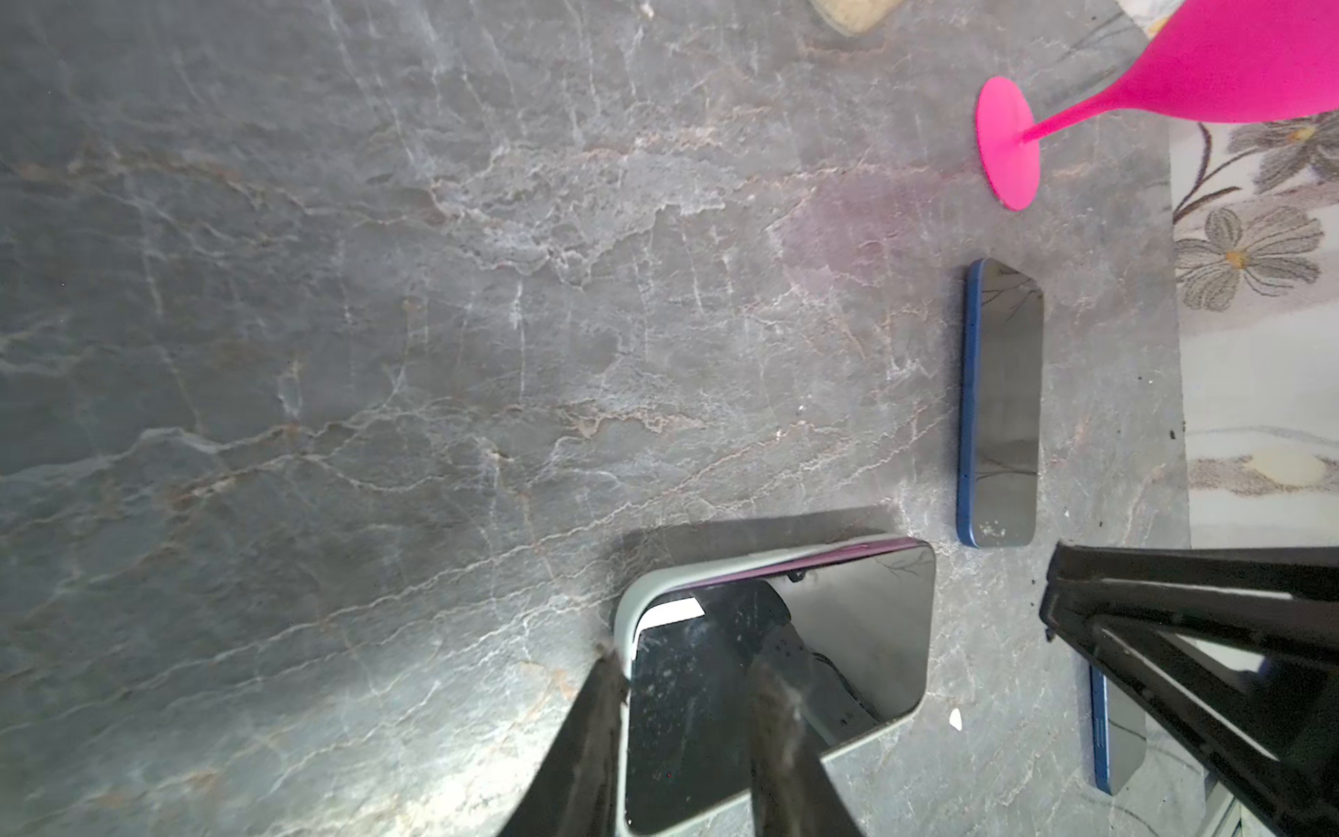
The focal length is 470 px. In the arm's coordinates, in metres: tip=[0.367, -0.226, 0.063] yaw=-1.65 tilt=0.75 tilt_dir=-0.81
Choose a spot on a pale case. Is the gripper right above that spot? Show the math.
Pale case: pixel (628, 605)
Where the gripper would land: (583, 606)
Offset right in the image ≈ 0.012 m
Offset up in the image ≈ 0.001 m
Image right, in the arm's axes = (cos(yaw), sin(yaw)) = (cos(-1.65), sin(-1.65)) = (-0.079, -0.997)
Image up, in the arm's axes = (-sin(yaw), cos(yaw)) = (0.997, -0.079)
Move = offset right × image right + offset up × image up = 0.012 × (-0.079, -0.997) + 0.001 × (0.997, -0.079) = (0.000, -0.012) m
Target = tip + move = (0.367, -0.226) + (0.000, -0.012) = (0.367, -0.238) m
Length of the move = √(0.000² + (-0.012)²) = 0.012 m
Lined up (within 0.02 m)? 0.012 < 0.02, so yes
